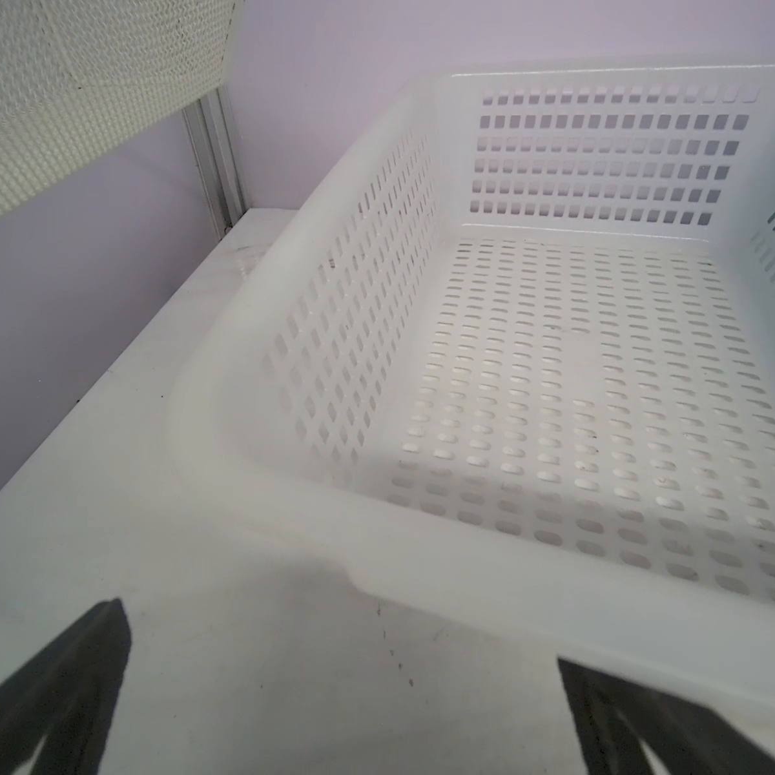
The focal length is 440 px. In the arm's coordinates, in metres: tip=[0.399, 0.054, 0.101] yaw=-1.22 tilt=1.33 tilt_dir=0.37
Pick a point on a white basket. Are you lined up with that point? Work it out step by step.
White basket: pixel (408, 529)
Spot straight below the gripper: (366, 739)
Offset right in the image ≈ 0.016 m
Offset up in the image ≈ 0.013 m
Image right, in the arm's axes = (cos(yaw), sin(yaw)) = (cos(-1.22), sin(-1.22)) = (0.344, -0.939)
Image up, in the arm's axes = (-sin(yaw), cos(yaw)) = (0.939, 0.344)
Move = offset right × image right + offset up × image up = 0.016 × (0.344, -0.939) + 0.013 × (0.939, 0.344) = (0.018, -0.011) m
Target = tip + move = (0.399, 0.054) + (0.018, -0.011) = (0.417, 0.043) m
Length of the move = √(0.018² + (-0.011)²) = 0.021 m
Lined up (within 0.02 m)? 0.021 ≥ 0.02, so no
